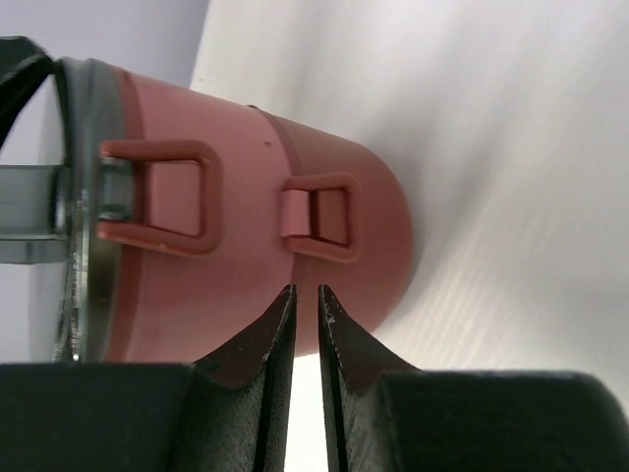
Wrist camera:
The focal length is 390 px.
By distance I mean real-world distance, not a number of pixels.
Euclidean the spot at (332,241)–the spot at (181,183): 68 millimetres
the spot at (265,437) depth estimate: 62 millimetres
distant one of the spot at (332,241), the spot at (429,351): the spot at (429,351)
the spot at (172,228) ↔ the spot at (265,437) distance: 76 millimetres
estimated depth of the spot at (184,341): 143 millimetres
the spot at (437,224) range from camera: 222 millimetres
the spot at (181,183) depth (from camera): 122 millimetres
